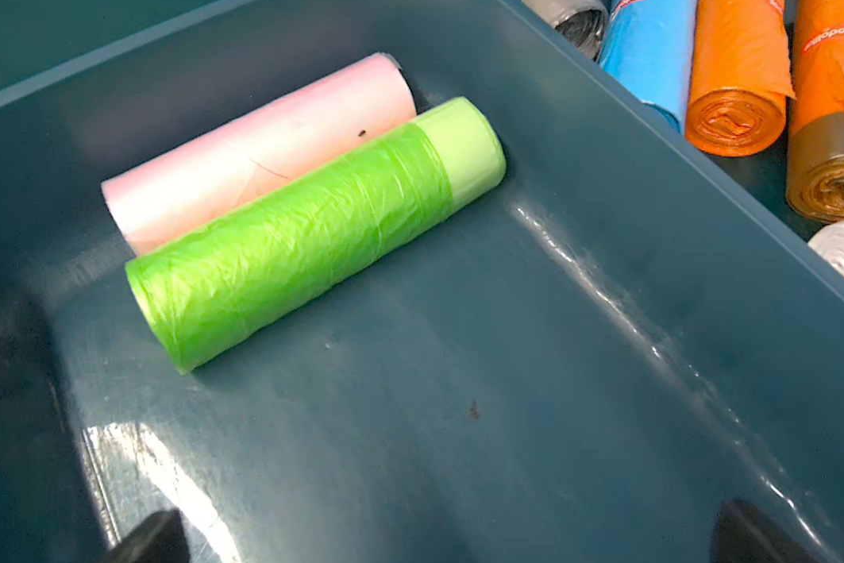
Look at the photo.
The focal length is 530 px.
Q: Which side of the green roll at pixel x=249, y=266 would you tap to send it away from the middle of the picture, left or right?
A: right
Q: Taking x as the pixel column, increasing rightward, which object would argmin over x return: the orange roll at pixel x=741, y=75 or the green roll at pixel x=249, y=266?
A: the green roll
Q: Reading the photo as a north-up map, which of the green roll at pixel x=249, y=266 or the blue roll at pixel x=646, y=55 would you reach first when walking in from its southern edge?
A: the green roll
